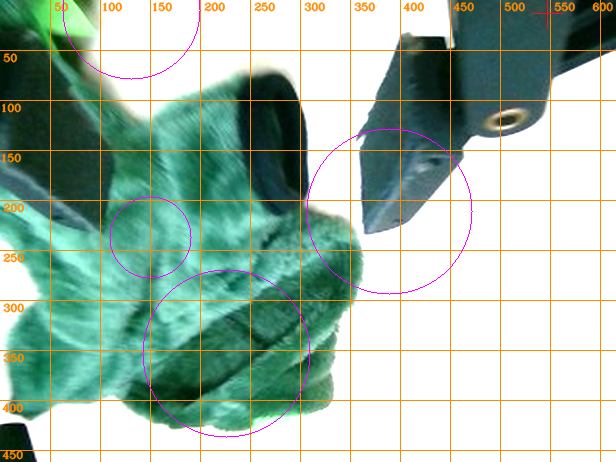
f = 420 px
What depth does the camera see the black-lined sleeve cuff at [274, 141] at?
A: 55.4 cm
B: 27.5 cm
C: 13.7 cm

C

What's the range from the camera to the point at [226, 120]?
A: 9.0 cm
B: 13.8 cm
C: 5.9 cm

B

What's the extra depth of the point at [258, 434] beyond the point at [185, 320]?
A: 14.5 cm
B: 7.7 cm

B

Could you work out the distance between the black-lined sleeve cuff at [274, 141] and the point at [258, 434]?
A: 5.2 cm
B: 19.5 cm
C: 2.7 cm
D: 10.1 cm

B

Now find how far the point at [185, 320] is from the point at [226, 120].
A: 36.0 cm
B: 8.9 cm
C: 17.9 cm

B

